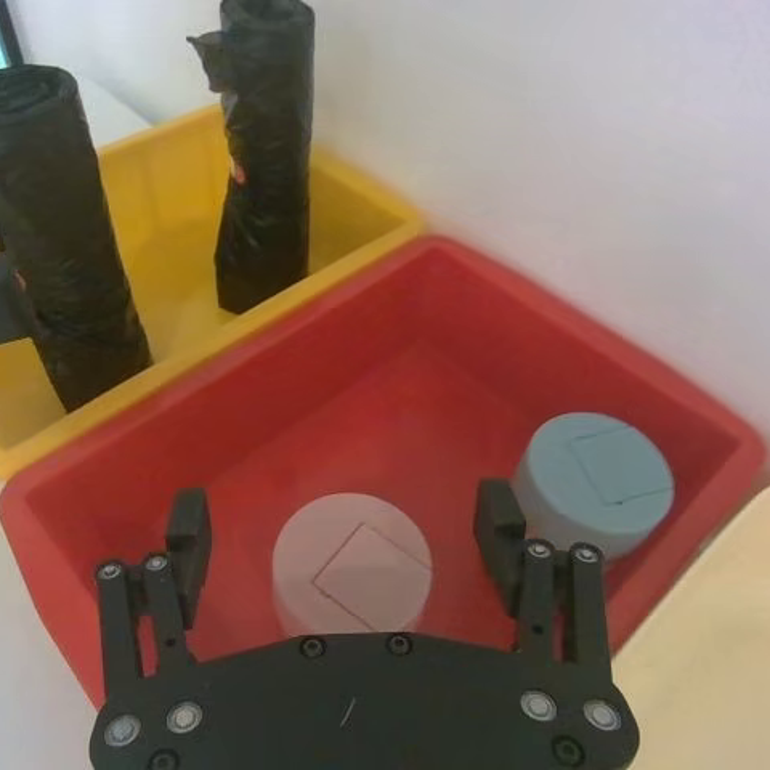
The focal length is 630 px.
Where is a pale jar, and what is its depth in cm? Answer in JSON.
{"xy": [350, 568], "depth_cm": 19.1}
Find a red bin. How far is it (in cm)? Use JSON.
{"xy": [443, 361], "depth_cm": 34.4}
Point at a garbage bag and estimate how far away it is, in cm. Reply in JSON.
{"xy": [44, 225], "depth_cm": 23.6}
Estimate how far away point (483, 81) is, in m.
0.28
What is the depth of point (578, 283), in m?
0.29
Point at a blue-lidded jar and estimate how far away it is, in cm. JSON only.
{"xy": [591, 478], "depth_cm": 21.3}
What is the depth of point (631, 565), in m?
0.22
